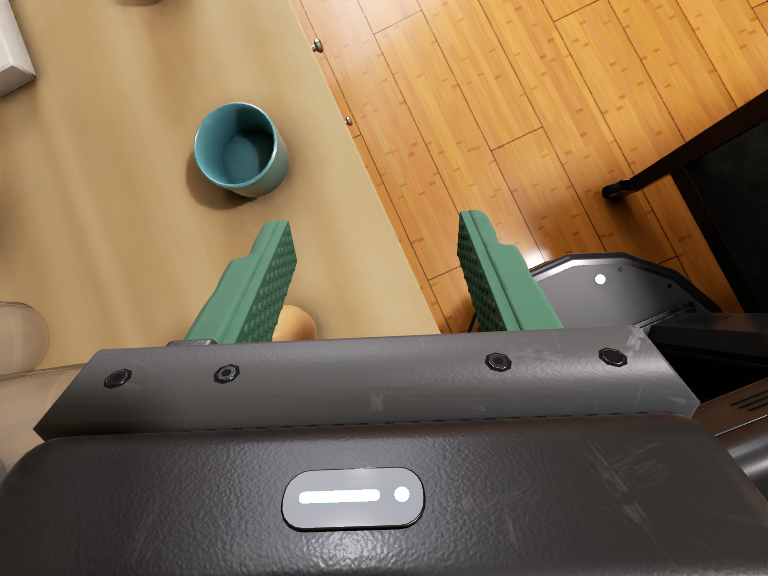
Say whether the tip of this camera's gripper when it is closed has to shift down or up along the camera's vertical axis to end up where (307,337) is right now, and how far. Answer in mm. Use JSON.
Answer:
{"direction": "down", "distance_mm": 60}

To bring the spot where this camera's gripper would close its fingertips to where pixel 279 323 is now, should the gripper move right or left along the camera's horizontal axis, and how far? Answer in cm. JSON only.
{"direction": "left", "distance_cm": 7.2}

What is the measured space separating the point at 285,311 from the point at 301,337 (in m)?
0.023

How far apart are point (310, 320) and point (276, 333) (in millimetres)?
41

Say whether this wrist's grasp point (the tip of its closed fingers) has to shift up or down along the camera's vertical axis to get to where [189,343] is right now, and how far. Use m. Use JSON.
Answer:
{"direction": "down", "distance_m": 0.035}

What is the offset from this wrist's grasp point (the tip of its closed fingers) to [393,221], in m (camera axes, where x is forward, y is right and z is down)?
(0.948, 0.031, -0.168)

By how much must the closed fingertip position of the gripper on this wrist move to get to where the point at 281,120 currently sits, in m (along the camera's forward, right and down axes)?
(0.193, -0.090, -0.132)

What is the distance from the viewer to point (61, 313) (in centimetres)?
36.8

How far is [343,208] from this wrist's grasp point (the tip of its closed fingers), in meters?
0.192

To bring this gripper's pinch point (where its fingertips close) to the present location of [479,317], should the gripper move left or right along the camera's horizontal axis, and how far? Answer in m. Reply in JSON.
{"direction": "right", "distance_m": 0.035}

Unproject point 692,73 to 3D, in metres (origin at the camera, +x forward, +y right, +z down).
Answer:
(1.048, 0.830, -0.577)

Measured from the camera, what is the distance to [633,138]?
105.4 cm

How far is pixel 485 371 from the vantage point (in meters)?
0.070

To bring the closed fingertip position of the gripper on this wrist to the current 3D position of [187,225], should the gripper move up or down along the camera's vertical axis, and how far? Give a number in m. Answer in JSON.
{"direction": "up", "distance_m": 0.036}

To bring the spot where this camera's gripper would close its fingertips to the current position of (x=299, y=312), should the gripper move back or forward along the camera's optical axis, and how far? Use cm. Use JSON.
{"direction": "forward", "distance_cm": 14.5}

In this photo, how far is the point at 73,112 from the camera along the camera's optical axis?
0.379 m

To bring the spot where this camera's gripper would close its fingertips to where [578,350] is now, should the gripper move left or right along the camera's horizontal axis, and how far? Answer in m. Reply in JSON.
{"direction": "right", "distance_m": 0.040}

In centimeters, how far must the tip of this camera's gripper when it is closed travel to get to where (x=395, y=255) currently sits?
17.6

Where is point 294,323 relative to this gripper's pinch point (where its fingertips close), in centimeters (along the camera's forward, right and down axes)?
(12.8, -6.3, 4.8)
